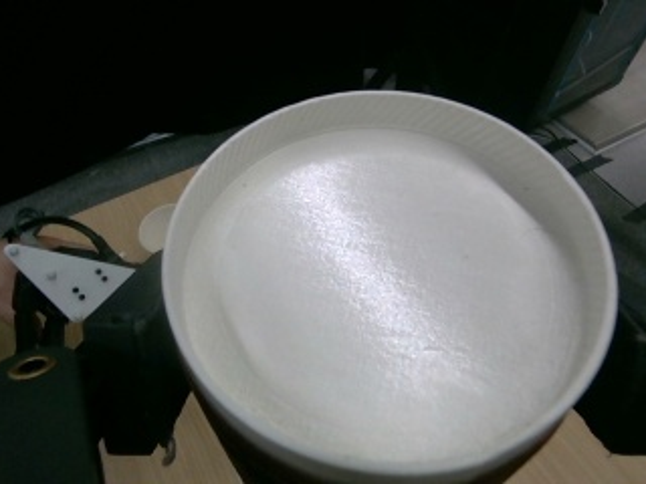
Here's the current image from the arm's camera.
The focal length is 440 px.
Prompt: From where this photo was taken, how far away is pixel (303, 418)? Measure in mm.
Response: Roughly 71 millimeters

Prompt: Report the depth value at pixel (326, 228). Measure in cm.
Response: Roughly 9.2 centimeters

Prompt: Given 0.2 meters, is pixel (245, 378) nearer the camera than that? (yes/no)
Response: Yes

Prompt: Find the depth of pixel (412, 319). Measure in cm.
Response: Roughly 8.1 centimeters

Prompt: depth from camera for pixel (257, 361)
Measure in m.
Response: Roughly 0.077 meters

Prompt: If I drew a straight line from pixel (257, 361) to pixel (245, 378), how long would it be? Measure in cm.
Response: Roughly 0.4 centimeters

